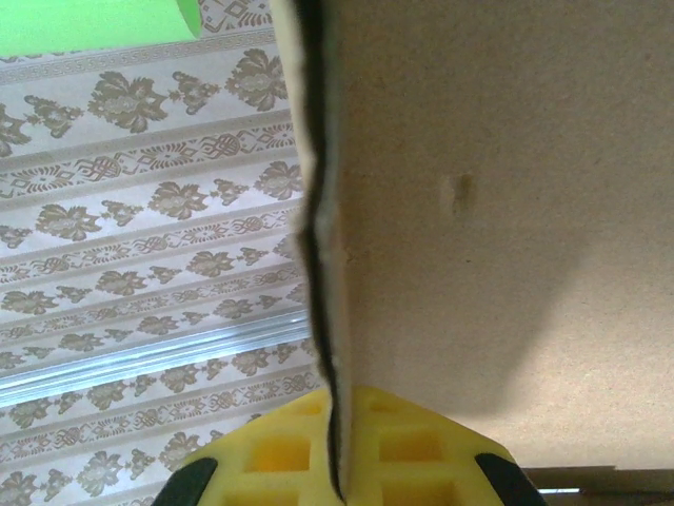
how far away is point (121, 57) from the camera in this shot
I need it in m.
Depth: 0.367 metres.
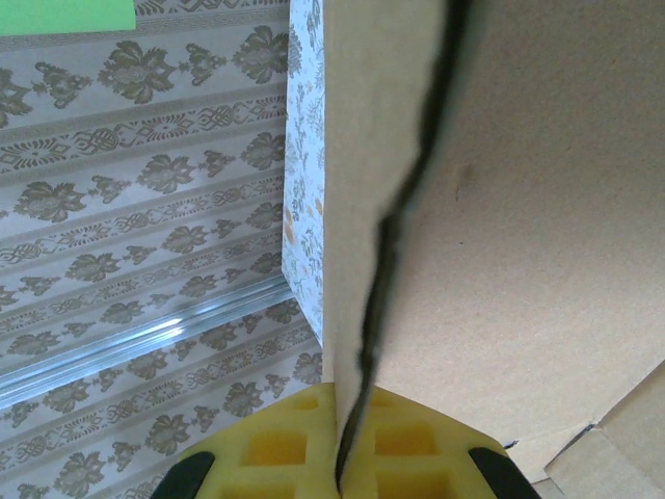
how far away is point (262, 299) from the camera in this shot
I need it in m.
Depth: 0.831 metres.
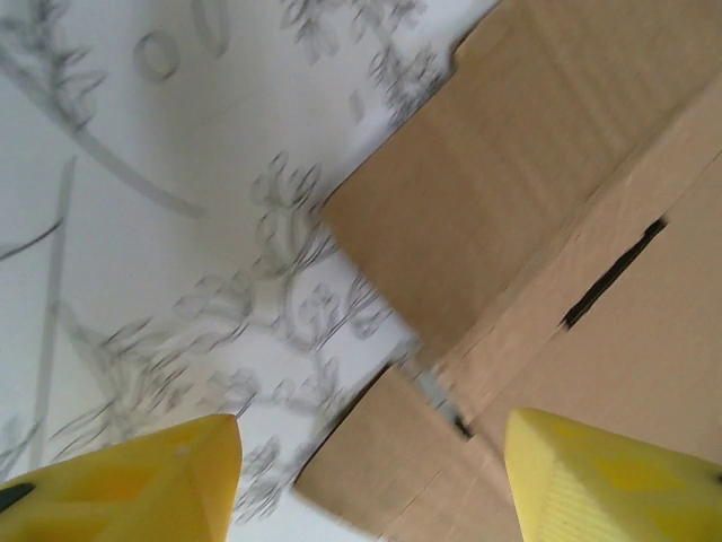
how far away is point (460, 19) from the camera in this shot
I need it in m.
Depth: 0.097 metres.
